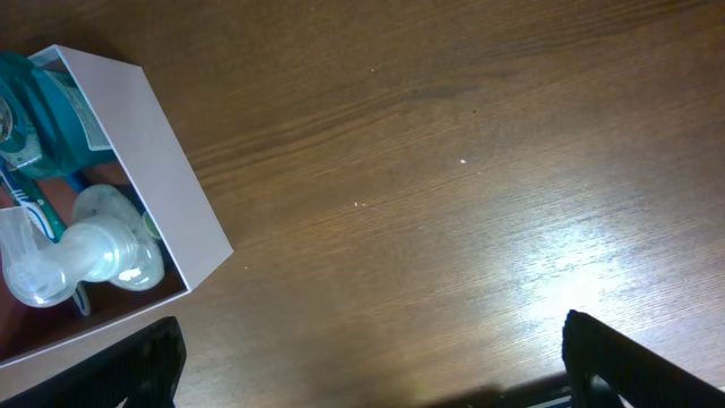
**Question:** Along the approach vector, what's the offset from the TCP to the teal bottle?
[A] 0.149 m [B] 0.094 m [C] 0.375 m [D] 0.236 m
**Answer:** A

**Question:** Could you tell me the side and height adjustment to line the gripper up with the teal bottle?
[A] right: 0.192 m and up: 0.011 m [B] left: 0.192 m and up: 0.011 m
**Answer:** B

